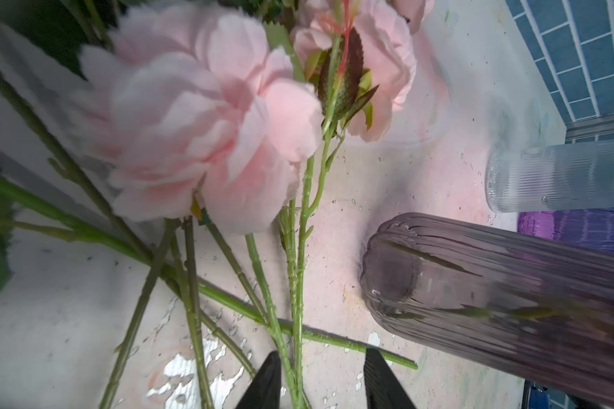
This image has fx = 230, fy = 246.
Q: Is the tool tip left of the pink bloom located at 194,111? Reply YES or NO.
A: NO
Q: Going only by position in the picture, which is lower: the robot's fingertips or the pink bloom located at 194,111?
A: the robot's fingertips
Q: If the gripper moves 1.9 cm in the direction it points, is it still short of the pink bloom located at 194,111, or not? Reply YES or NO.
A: NO
